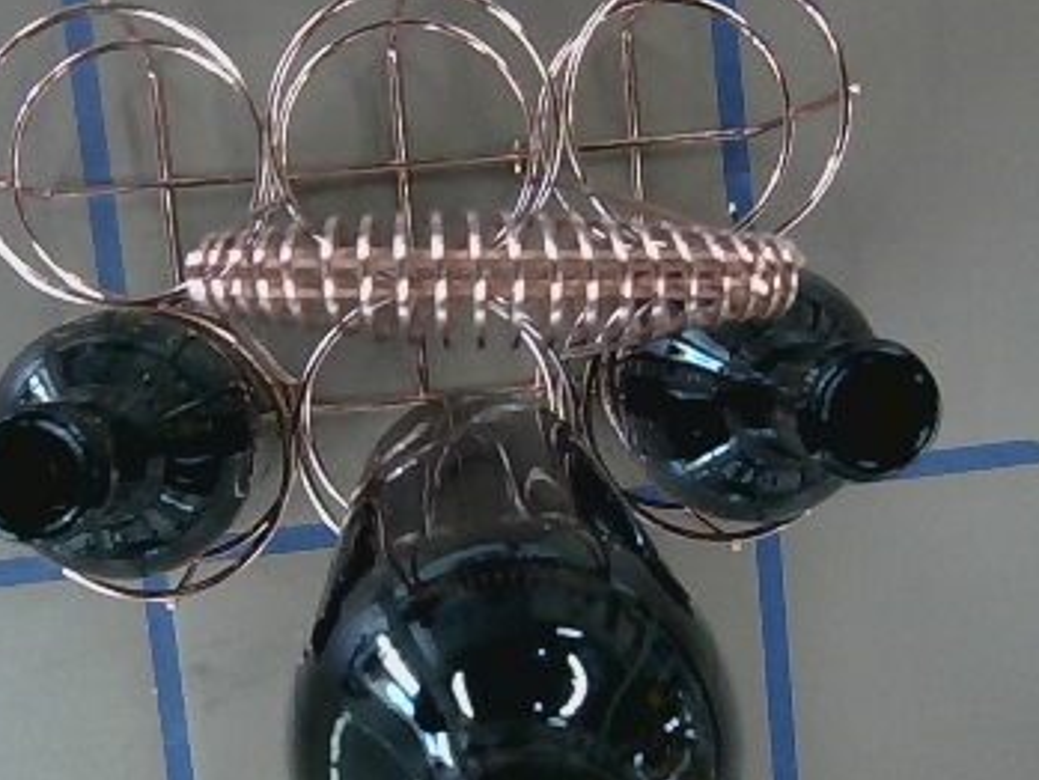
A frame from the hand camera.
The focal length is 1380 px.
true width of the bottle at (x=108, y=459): 7 cm
